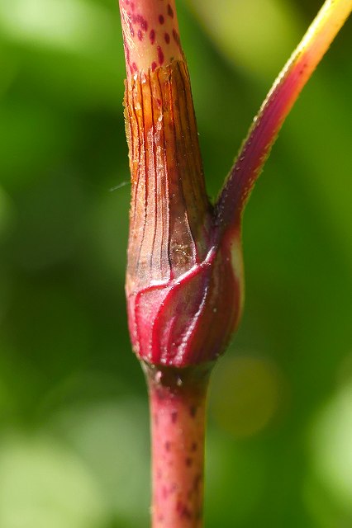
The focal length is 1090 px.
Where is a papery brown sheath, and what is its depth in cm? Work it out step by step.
Pixel: (174, 231)
Endpoints: (154, 70), (189, 365)
Apparent size = sqrt((189 - 154)**2 + (365 - 70)**2) = 297 px
Physical size ~ 2.0 cm
Depth = focal length * physical size / apparent size = 1090 * 2.0 / 297 = 7.3 cm
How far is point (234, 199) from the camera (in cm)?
7.5
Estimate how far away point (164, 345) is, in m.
0.074
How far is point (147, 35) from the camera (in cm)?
7.1
